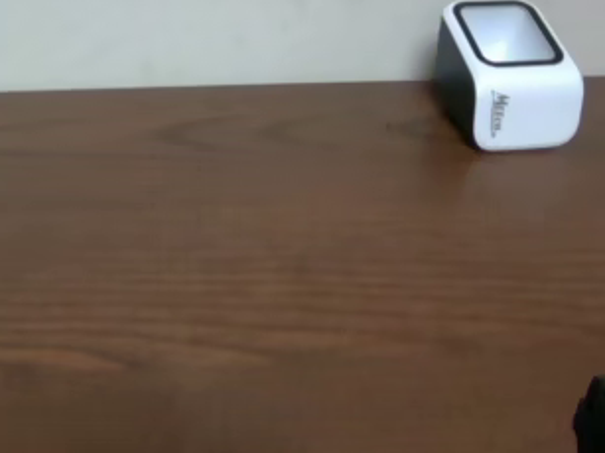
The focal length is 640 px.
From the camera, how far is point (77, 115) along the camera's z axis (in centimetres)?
54.8

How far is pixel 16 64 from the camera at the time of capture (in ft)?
1.85

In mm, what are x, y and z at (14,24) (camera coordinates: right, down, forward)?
(-255, -179, 541)

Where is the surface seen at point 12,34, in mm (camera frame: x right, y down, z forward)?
(-259, -172, 546)

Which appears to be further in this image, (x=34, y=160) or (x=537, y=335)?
(x=34, y=160)

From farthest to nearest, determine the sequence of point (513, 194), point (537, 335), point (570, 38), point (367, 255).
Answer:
point (570, 38) → point (513, 194) → point (367, 255) → point (537, 335)

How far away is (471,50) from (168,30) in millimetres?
260

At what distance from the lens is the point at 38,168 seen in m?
0.47

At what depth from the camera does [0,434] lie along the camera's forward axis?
0.928ft

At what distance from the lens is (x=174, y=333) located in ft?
1.11

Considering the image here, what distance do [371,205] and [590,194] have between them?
157 millimetres

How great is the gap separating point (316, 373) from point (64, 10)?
1.317 ft

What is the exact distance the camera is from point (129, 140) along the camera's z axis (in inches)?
20.15

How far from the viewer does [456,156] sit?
50.2 centimetres

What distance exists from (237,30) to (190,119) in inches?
3.65

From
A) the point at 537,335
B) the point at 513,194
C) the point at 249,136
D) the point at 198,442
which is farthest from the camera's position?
the point at 249,136

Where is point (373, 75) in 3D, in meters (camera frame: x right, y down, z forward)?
(0.066, -0.143, 0.602)

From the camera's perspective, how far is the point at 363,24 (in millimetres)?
571

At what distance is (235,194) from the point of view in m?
0.45

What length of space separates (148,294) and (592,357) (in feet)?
0.77

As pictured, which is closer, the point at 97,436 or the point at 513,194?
the point at 97,436

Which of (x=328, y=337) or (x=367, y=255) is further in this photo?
(x=367, y=255)

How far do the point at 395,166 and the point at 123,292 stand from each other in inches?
8.93
